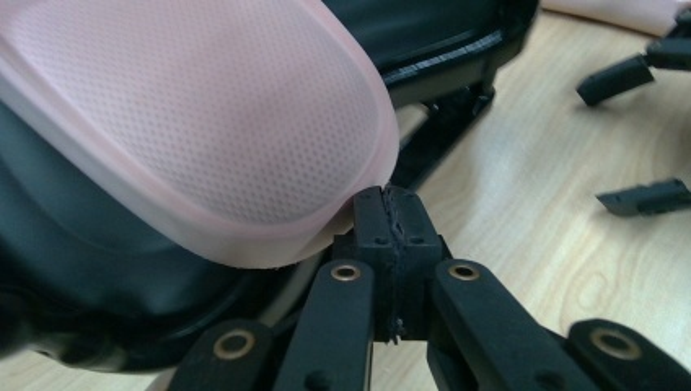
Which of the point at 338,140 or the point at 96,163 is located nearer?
the point at 96,163

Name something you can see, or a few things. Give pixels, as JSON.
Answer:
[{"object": "pink slipper", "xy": [202, 139]}]

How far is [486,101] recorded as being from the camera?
26.4 cm

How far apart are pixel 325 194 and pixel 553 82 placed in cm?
25.1

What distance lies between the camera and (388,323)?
0.267ft

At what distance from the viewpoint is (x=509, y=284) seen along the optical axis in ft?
0.69

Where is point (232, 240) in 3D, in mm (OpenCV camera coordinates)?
(-33, 13, 103)

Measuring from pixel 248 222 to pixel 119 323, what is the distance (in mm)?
57

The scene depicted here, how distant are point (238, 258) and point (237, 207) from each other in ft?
0.05

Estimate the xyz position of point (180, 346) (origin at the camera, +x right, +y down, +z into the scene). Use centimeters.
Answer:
(-5.6, 5.0, 11.8)

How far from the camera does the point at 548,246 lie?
8.62 inches

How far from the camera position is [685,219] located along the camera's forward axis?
0.22m

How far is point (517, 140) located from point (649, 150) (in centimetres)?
8.6

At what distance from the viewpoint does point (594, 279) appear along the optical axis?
0.21 meters

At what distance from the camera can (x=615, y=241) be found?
0.22 meters

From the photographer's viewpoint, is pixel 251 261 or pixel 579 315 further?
pixel 579 315

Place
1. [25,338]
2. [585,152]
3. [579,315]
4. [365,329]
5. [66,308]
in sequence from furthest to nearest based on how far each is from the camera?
[585,152]
[579,315]
[66,308]
[25,338]
[365,329]

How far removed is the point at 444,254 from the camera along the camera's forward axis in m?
0.09
